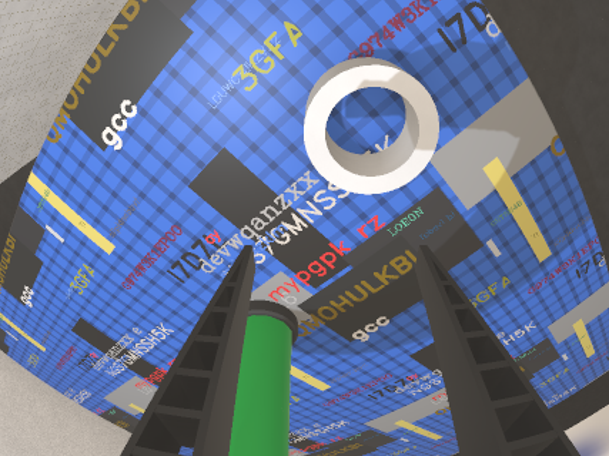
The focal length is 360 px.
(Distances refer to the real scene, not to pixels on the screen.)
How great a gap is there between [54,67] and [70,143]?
1.984 feet

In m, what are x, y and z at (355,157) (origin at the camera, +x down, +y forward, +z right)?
(-0.065, 0.324, 0.047)

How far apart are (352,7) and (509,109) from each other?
7.10 inches

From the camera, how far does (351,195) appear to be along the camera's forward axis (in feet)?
1.17

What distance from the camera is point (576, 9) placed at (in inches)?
32.04

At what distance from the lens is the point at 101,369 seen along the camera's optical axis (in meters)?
0.58

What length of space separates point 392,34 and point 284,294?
0.31 metres

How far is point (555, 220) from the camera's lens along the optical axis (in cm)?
36.8

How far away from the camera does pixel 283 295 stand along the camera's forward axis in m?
0.44

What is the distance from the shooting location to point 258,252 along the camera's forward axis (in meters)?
0.40

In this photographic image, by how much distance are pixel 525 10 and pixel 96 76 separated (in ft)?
3.97

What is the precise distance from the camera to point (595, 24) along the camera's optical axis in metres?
0.83

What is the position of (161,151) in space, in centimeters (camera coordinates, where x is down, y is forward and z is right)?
(-7.4, 33.5, -14.4)

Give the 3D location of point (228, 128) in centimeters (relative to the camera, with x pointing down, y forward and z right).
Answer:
(-9.1, 32.1, -7.1)

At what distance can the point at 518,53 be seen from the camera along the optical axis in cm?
93.7

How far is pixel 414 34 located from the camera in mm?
266
